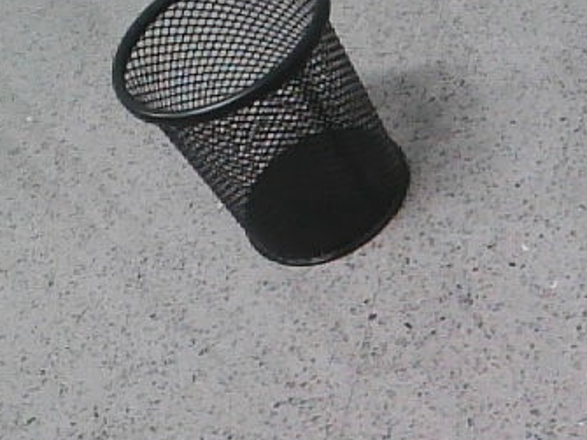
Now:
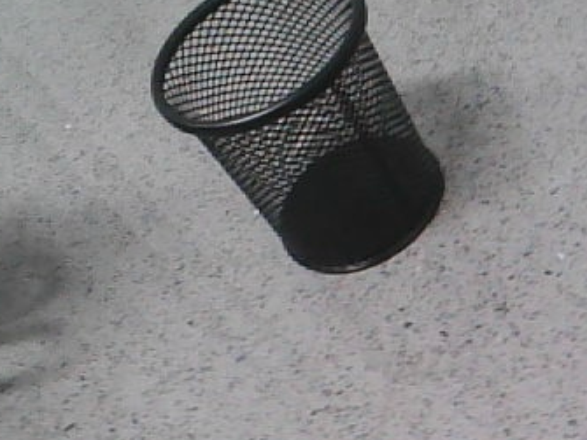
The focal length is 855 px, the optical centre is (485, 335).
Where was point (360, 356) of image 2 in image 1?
[324, 348]
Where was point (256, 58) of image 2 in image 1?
[220, 49]
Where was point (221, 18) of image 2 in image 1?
[184, 8]
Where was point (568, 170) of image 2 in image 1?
[532, 163]
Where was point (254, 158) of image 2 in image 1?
[218, 149]
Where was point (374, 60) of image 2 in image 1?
[338, 51]
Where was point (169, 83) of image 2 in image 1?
[130, 73]
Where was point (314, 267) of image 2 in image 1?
[279, 259]
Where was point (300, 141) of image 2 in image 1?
[264, 132]
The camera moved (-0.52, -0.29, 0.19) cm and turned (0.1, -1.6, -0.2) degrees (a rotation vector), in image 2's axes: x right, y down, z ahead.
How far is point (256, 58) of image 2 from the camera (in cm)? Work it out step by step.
In image 1: (220, 49)
Lens distortion: small
Without the rotation = (220, 49) rotated by (-0.1, 1.6, 0.2) degrees = (247, 52)
Disparity in x = 247 - 256 = -9 px, too small to triangulate
Depth ≈ 37.1 cm
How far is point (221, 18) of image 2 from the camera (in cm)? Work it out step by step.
In image 1: (184, 8)
Lens distortion: small
Without the rotation = (184, 8) rotated by (-0.1, 1.6, 0.2) degrees = (212, 12)
Disparity in x = 212 - 221 = -9 px, too small to triangulate
Depth ≈ 35.4 cm
